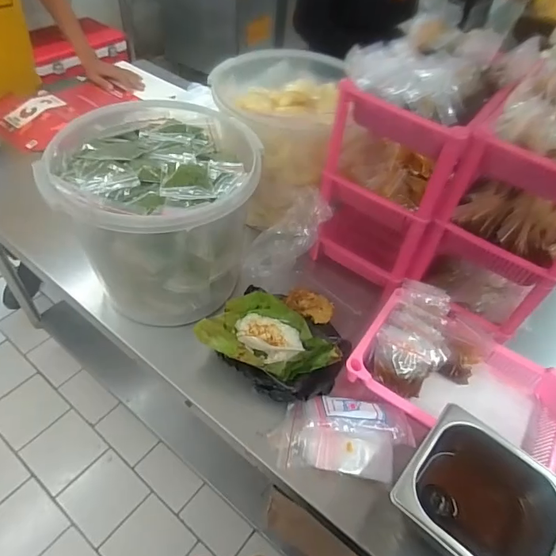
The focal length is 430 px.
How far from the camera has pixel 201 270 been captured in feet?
2.082

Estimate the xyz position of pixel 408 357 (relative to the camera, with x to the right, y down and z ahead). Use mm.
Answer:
(194, 118, 643)

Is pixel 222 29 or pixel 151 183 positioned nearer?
pixel 151 183

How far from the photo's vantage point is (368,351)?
66.7 centimetres

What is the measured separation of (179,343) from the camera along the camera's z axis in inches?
31.51

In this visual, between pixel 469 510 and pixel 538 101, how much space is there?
531 mm

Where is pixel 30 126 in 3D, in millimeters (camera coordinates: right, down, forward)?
(-581, -356, 1015)

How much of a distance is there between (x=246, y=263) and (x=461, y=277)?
0.395 m

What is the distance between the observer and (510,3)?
56.02 inches

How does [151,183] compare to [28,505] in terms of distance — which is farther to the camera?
[28,505]

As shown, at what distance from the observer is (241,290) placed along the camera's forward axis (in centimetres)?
78.6

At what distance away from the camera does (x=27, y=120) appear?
1.015m

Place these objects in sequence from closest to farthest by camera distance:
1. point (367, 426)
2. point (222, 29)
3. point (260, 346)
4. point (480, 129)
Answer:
1. point (480, 129)
2. point (367, 426)
3. point (260, 346)
4. point (222, 29)

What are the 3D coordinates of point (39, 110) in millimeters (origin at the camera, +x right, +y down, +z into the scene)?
(-569, -400, 1032)

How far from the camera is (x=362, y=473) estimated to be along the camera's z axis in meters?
0.572

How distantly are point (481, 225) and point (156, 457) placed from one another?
1105 mm

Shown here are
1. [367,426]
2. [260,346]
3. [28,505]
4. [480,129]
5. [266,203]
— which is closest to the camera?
[480,129]

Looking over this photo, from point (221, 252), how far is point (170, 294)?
101 mm

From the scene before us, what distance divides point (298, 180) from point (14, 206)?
0.702 metres

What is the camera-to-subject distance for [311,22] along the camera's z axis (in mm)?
1164

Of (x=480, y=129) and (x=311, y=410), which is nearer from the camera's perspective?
(x=480, y=129)

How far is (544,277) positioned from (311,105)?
0.516 m

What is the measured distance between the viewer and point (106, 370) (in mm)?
1373
